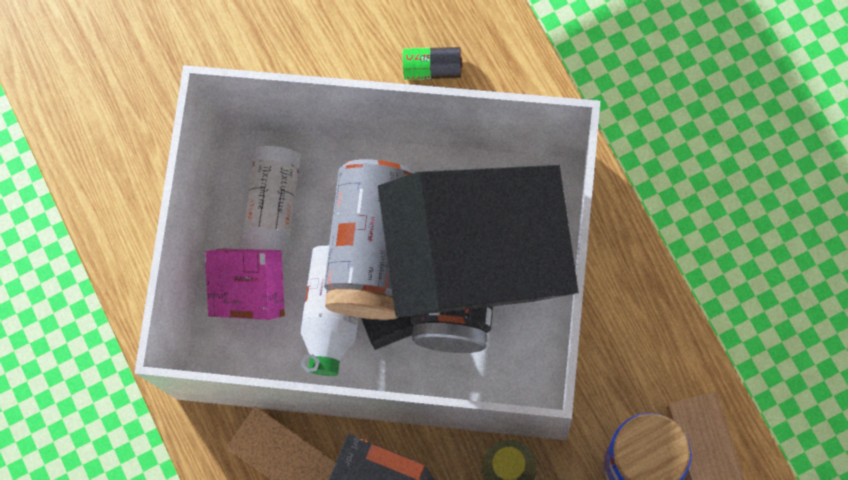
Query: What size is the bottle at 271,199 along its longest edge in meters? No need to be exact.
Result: The estimated length of the bottle at 271,199 is 0.1 m.
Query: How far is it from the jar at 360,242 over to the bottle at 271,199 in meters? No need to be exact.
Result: As the crow flies, the jar at 360,242 to the bottle at 271,199 is 0.2 m.
